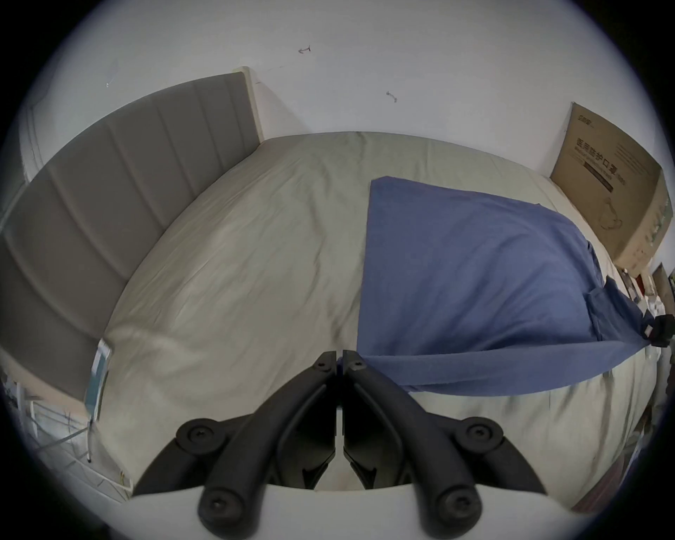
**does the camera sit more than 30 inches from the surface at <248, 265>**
no

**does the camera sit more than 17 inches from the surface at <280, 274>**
no

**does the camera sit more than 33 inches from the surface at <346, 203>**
no

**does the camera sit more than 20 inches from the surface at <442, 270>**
no

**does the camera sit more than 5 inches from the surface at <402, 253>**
yes

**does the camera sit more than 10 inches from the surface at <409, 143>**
yes

